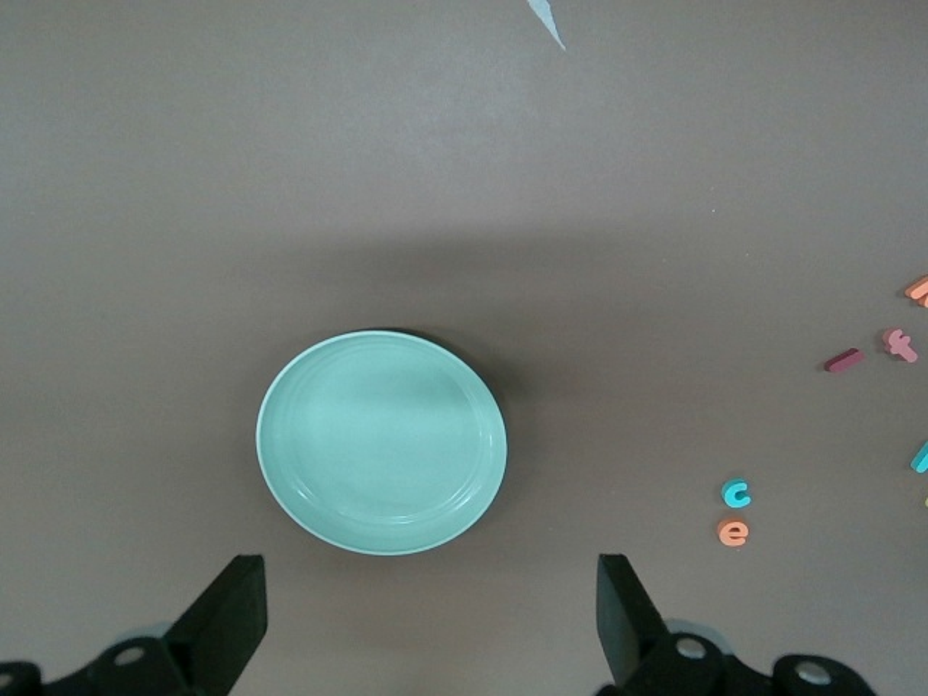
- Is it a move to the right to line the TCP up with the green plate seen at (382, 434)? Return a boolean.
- false
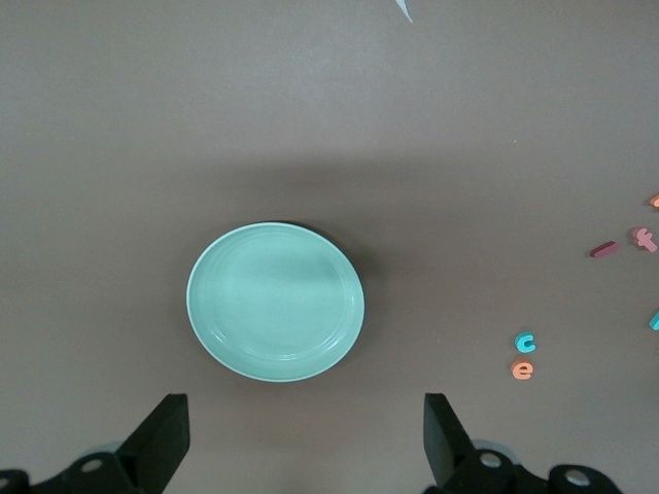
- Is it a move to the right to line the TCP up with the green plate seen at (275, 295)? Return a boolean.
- false
